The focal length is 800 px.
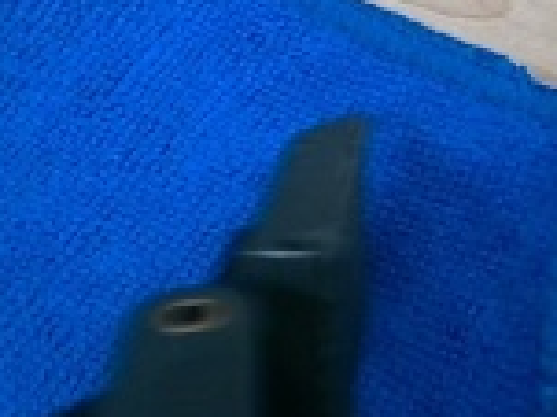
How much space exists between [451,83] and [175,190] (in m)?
0.037

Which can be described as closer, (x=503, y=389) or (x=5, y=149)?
(x=503, y=389)

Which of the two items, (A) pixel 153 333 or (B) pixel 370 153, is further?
(B) pixel 370 153

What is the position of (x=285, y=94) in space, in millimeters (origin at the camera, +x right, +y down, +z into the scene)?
(1, -15, 105)

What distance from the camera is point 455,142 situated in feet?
0.307

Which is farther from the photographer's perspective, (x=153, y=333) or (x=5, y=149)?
(x=5, y=149)

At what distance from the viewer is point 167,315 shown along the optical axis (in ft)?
0.228

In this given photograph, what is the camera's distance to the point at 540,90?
9.2 cm

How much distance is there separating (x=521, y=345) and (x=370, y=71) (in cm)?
4.0

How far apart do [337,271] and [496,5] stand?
75 millimetres

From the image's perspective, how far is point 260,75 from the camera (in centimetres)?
10.7

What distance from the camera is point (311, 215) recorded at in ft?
0.248

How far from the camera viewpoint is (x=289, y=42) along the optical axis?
11.0cm

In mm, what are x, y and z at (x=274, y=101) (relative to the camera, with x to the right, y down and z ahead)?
(0, -14, 104)

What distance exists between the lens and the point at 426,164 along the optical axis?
9.4cm

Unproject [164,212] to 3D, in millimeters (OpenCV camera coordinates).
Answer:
(-13, 0, 102)

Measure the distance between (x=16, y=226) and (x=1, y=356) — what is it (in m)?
0.016

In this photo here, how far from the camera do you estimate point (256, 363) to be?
2.51 inches

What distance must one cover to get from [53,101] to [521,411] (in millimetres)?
72

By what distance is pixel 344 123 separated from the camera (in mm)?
94
